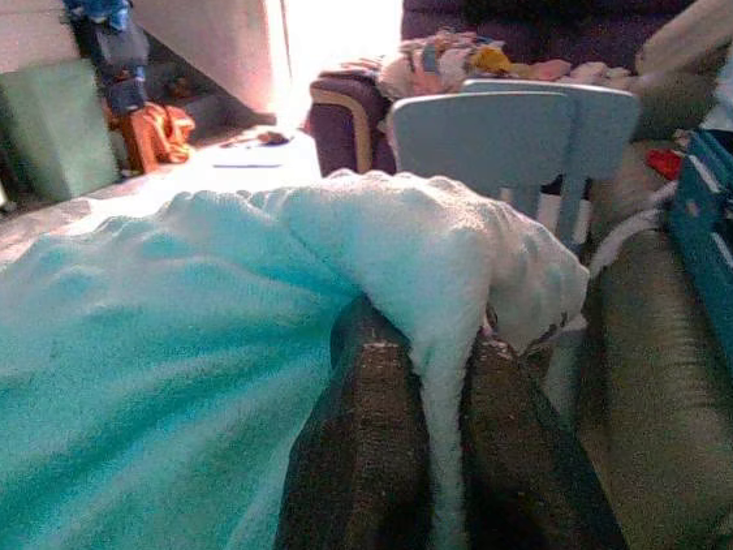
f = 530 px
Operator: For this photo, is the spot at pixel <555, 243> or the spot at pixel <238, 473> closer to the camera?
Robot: The spot at pixel <238, 473>.
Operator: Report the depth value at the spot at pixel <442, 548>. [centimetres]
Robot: 6.4 centimeters.
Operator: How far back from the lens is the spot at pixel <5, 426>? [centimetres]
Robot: 8.9 centimeters.
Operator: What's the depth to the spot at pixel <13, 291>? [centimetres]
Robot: 12.6 centimeters.
